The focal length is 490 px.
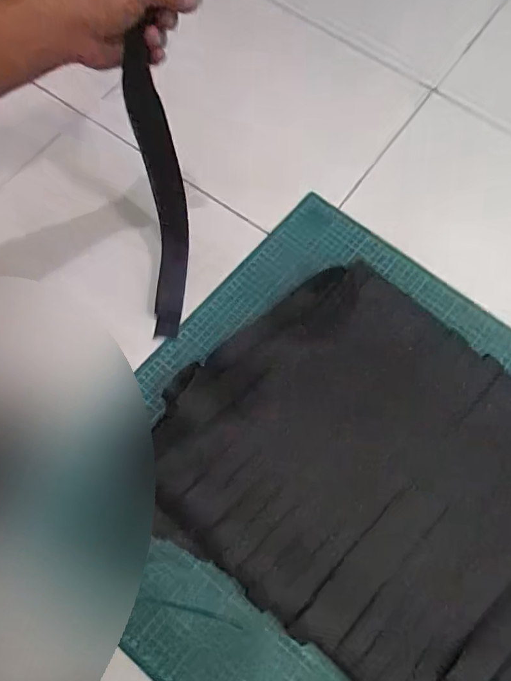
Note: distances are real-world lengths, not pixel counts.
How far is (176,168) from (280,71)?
2.131 ft

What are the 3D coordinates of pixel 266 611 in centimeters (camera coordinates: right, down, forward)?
(1.1, 29.6, 51.1)

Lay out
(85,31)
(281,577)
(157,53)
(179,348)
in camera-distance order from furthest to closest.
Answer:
(179,348), (281,577), (157,53), (85,31)

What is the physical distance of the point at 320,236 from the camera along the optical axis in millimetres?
705

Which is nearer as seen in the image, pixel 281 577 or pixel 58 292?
pixel 281 577

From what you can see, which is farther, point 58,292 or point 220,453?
point 58,292

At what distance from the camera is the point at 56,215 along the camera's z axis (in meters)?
0.694

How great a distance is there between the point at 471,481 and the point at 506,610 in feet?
0.458

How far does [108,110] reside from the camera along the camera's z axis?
0.724 metres

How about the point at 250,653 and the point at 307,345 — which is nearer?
the point at 250,653

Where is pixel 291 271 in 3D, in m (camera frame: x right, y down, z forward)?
(0.048, -0.094, 0.676)

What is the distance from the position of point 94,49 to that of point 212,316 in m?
0.314

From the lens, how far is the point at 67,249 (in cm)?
69.1

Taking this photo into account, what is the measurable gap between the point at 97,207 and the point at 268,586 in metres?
0.543

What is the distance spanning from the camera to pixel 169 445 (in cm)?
56.7

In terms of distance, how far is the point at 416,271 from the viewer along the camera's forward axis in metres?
0.699

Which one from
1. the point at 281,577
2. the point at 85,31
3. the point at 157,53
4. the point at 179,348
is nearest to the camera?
the point at 85,31

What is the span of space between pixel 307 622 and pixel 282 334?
1.104 feet

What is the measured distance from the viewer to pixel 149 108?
508 mm

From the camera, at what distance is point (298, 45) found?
38.24 inches

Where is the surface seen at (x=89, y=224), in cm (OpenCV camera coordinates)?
(-23.5, -16.3, 68.8)

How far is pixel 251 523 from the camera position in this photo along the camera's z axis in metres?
0.550

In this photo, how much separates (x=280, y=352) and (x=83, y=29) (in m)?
0.386
